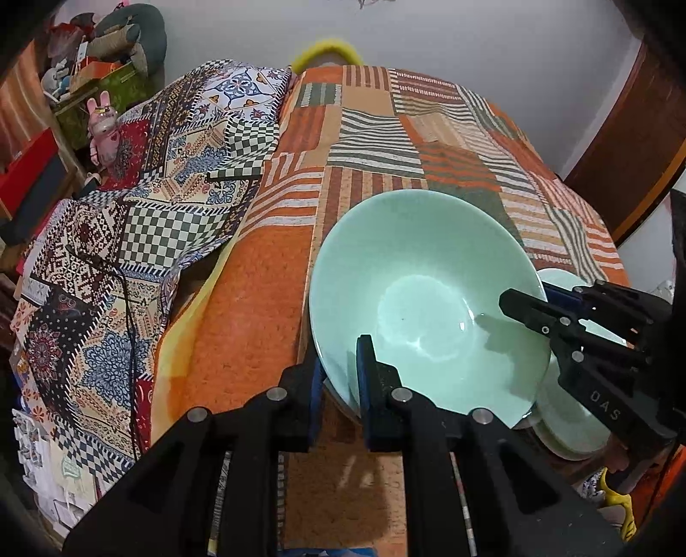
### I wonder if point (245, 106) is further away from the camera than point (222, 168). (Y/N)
Y

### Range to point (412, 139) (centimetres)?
38.9 centimeters

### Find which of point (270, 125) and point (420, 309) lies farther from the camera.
Point (270, 125)

